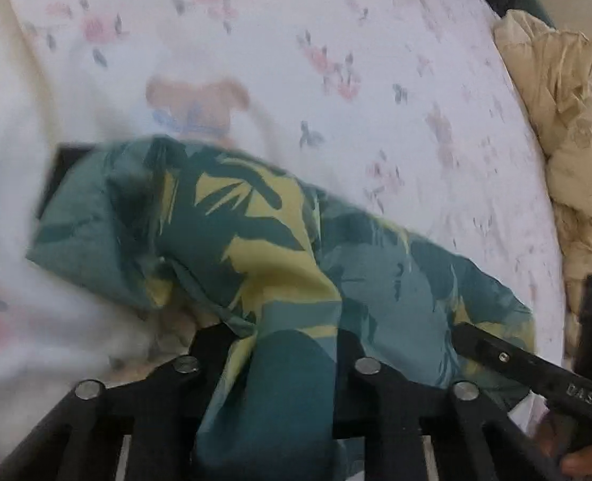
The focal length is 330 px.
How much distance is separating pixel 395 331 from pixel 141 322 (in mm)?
123

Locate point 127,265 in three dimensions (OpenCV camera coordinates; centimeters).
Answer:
(-6.0, 1.0, 10.6)

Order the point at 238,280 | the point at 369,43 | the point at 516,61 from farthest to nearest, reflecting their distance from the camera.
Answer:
the point at 516,61
the point at 369,43
the point at 238,280

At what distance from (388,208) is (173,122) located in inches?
6.08

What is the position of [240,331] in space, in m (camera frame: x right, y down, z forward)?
(-0.016, 0.028, 0.095)

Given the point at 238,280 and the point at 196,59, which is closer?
the point at 238,280

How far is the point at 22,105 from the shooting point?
93 millimetres

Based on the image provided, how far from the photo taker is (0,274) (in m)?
0.08

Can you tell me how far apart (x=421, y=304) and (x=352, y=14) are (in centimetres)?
26.0

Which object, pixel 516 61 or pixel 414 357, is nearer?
pixel 414 357

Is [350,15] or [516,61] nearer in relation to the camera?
[350,15]

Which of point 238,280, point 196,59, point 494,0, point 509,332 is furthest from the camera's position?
point 494,0

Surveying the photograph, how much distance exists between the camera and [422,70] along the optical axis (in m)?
0.31

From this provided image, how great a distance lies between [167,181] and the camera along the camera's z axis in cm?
10.7

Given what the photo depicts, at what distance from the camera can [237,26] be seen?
0.563 ft

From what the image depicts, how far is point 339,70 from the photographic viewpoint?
222mm

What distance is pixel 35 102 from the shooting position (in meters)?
0.10

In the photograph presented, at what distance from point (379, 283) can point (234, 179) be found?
93 mm

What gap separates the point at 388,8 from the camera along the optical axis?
0.30 m

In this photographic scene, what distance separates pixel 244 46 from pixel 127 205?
0.420 feet

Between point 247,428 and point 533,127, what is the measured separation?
882 mm

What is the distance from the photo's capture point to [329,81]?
213 mm

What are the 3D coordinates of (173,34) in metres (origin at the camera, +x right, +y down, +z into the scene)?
(-0.066, -0.113, 0.145)
